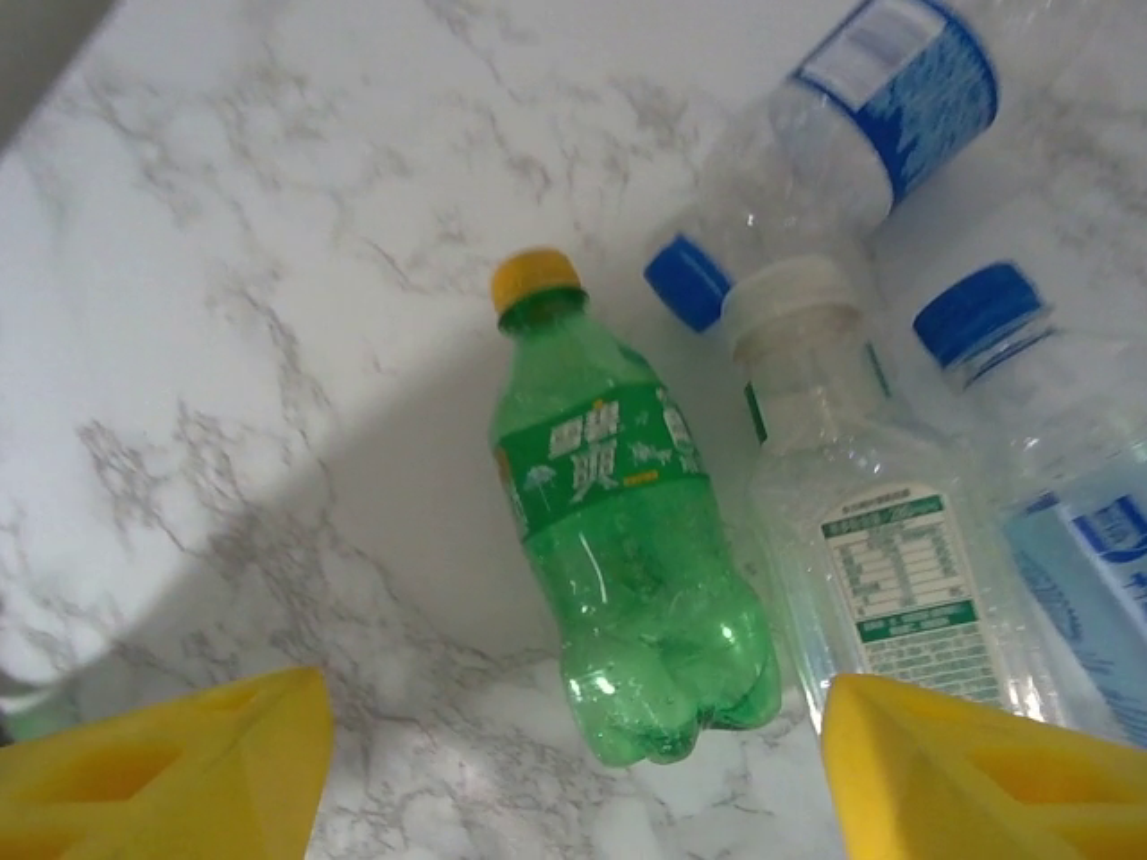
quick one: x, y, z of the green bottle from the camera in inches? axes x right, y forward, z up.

(1.0, 7.3, -2.2)

